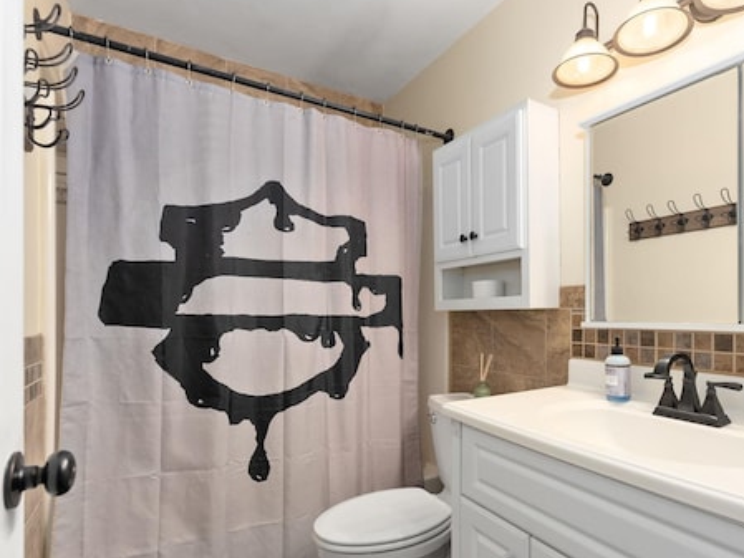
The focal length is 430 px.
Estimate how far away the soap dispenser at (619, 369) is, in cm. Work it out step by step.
Opposite edges: (617, 337), (617, 402)
Actual span ~ 19.3 cm
Apparent span = 402 - 337 = 65 px
Depth = focal length * actual span / apparent span = 430 * 19.3 / 65 = 127.7 cm
